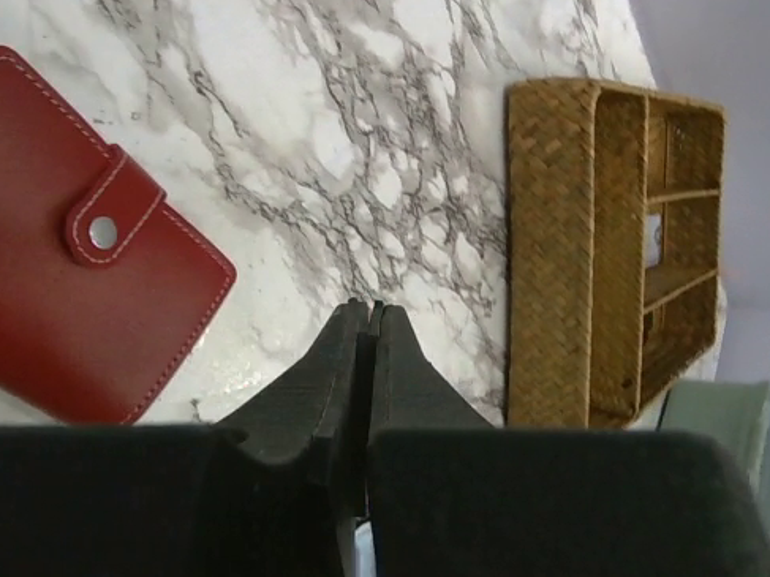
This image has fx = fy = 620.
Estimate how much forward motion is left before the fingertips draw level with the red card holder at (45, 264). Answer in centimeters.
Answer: 2.5 cm
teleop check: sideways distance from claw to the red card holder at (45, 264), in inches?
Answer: 3.7 in left
